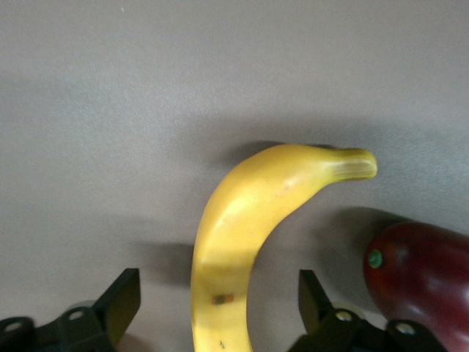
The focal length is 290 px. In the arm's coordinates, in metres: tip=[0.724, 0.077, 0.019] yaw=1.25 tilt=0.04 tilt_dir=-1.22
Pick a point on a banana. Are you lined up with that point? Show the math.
Banana: at (242, 213)
Going straight down, the gripper lands at: (219, 286)
Offset right in the picture ≈ 0.014 m
Offset up in the picture ≈ 0.047 m
Picture right, in the arm's axes = (cos(yaw), sin(yaw)) = (cos(1.25), sin(1.25)) = (0.315, 0.949)
Picture up, in the arm's axes = (-sin(yaw), cos(yaw)) = (-0.949, 0.315)
Move = offset right × picture right + offset up × picture up = 0.014 × (0.315, 0.949) + 0.047 × (-0.949, 0.315) = (-0.040, 0.028) m
New position = tip + move = (0.724, 0.077) + (-0.040, 0.028) = (0.684, 0.105) m
Length of the move = √((-0.040)² + 0.028²) = 0.049 m
Lined up (within 0.02 m)? 0.049 ≥ 0.02, so no
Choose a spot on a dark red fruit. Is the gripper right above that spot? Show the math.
Dark red fruit: at (425, 286)
Going straight down, the gripper lands at: (219, 286)
Offset right in the picture ≈ 0.098 m
Offset up in the picture ≈ 0.015 m
Picture right, in the arm's axes = (cos(yaw), sin(yaw)) = (cos(1.25), sin(1.25)) = (0.315, 0.949)
Picture up, in the arm's axes = (-sin(yaw), cos(yaw)) = (-0.949, 0.315)
Move = offset right × picture right + offset up × picture up = 0.098 × (0.315, 0.949) + 0.015 × (-0.949, 0.315) = (0.017, 0.098) m
New position = tip + move = (0.724, 0.077) + (0.017, 0.098) = (0.741, 0.175) m
Length of the move = √(0.017² + 0.098²) = 0.099 m
Lined up (within 0.02 m)? 0.099 ≥ 0.02, so no
